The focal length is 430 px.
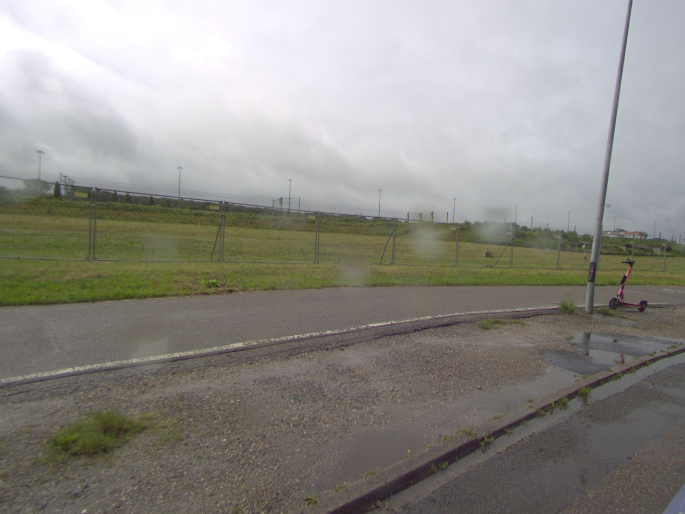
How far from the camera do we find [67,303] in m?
6.29

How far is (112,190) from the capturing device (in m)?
11.9

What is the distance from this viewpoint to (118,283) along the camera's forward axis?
26.0ft

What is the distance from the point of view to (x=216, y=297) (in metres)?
7.45

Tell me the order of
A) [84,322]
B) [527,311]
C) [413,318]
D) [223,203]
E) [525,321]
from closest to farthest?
1. [84,322]
2. [413,318]
3. [525,321]
4. [527,311]
5. [223,203]

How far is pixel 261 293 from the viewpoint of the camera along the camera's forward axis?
8.14 meters

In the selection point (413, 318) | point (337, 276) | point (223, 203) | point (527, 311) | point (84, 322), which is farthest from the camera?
point (223, 203)

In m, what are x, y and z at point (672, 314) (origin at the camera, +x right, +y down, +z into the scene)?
(7.73, 1.30, 9.77)

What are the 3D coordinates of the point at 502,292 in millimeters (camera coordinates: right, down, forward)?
(4039, 862, 10746)

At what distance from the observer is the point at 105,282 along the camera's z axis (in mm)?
8029

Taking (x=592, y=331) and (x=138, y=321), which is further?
(x=592, y=331)

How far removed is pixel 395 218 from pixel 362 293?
9.08 m

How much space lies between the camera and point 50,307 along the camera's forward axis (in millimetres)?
6003

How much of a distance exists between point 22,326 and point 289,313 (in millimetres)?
3258

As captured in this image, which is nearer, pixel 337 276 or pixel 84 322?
pixel 84 322

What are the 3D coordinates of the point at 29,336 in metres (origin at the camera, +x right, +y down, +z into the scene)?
(-3.28, 0.81, 4.74)

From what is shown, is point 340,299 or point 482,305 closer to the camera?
point 340,299

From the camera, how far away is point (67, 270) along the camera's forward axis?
8.75 m

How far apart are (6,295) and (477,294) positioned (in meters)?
8.78

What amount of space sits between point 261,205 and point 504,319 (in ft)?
30.2

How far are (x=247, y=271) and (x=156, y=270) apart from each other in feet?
6.78

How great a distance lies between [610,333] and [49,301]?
8909 mm

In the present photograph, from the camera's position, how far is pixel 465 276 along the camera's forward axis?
1333 cm
